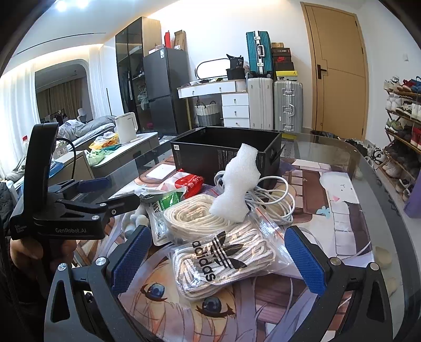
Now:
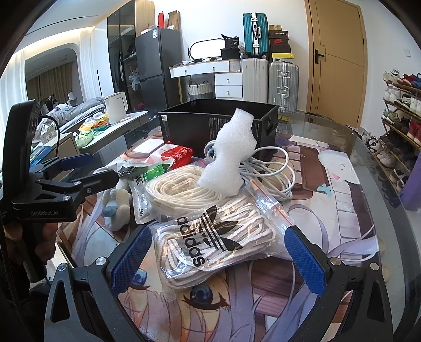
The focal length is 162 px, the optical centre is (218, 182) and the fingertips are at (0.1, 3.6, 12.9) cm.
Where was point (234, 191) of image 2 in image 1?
[240, 219]
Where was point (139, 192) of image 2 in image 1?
[156, 218]
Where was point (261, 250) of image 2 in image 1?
[263, 268]
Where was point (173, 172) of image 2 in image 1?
[187, 201]
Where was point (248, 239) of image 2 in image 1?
[252, 259]
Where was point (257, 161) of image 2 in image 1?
[261, 190]
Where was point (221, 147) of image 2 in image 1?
[229, 180]
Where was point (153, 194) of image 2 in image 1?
[171, 220]
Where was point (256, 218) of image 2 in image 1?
[259, 241]
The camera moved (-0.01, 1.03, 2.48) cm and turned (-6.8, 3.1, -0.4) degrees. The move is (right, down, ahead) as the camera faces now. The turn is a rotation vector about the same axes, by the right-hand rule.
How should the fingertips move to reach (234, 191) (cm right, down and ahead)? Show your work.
Match in image 1: (240, 219)
Lens distortion: small
Without the rotation = (240, 219) rotated by (6.8, -3.1, 0.4) degrees = (231, 199)
Disparity in y = 199 - 191 = 8 px, too small to triangulate
Depth by eye ~ 14.5 cm
Right of the camera = (x - centre x) * depth / focal length = (234 - 218) * 14.5 / 162 = 1.4 cm
Down from the camera = (y - centre y) * depth / focal length = (191 - 182) * 14.5 / 162 = 0.8 cm
From the fingertips = (right, down, depth) - fingertips = (1.4, 0.8, 14.5) - (0.1, 3.6, 12.9) = (1.3, -2.8, 1.6) cm
Between the fingers? no
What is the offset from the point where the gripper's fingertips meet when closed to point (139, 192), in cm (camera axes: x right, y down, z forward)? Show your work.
Match in image 1: (156, 218)
Lens distortion: small
Without the rotation = (156, 218) rotated by (6.8, -3.1, 0.4) degrees = (147, 198)
Disparity in x = 147 - 139 = 8 px, too small to triangulate
Depth by eye ~ 17.4 cm
Right of the camera ~ -9.2 cm
Down from the camera ~ 1.2 cm
From the fingertips = (right, down, depth) - fingertips = (-9.2, 1.2, 17.4) - (0.1, 3.6, 12.9) = (-9.3, -2.4, 4.5) cm
Between the fingers? no
